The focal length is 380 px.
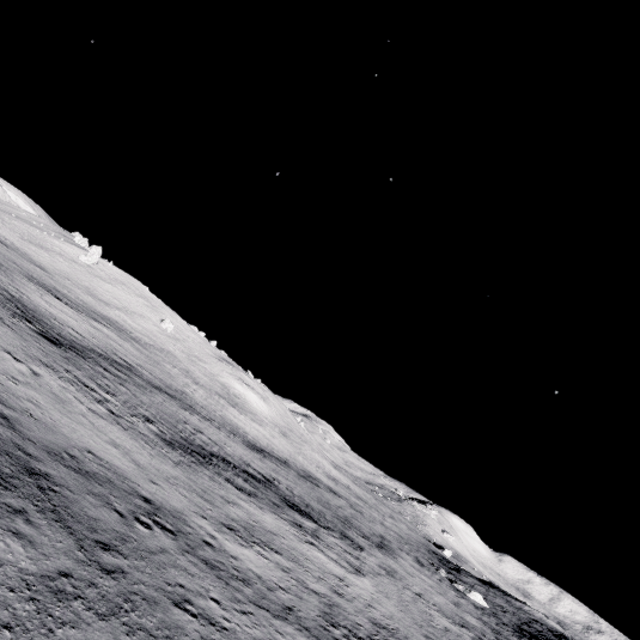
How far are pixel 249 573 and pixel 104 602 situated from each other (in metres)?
7.94

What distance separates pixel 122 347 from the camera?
47390 mm

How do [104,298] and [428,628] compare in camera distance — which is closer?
[428,628]

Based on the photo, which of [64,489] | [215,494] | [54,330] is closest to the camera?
[64,489]

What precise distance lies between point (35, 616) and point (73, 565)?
6.54 ft

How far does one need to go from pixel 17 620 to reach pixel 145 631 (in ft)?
10.1

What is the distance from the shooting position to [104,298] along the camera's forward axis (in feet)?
237

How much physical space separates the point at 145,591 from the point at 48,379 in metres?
14.4

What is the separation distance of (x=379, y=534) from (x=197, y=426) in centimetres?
3550

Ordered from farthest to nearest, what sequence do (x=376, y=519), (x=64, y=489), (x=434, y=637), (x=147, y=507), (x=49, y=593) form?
1. (x=376, y=519)
2. (x=434, y=637)
3. (x=147, y=507)
4. (x=64, y=489)
5. (x=49, y=593)

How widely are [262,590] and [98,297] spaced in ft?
229

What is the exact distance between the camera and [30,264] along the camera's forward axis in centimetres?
5648

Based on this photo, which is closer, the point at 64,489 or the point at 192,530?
the point at 64,489

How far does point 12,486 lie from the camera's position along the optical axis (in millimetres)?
10079

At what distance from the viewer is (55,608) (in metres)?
7.62

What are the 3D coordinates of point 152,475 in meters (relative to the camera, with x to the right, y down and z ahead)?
(-8.04, 7.46, 17.62)

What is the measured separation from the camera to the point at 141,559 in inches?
441

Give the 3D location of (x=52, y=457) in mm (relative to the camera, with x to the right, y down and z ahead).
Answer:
(-9513, 4900, 12850)

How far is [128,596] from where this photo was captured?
943 centimetres

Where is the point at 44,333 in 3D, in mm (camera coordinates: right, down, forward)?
(-21374, 1089, 28240)

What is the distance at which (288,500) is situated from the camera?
33.8 meters

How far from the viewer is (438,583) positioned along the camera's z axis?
51022 mm
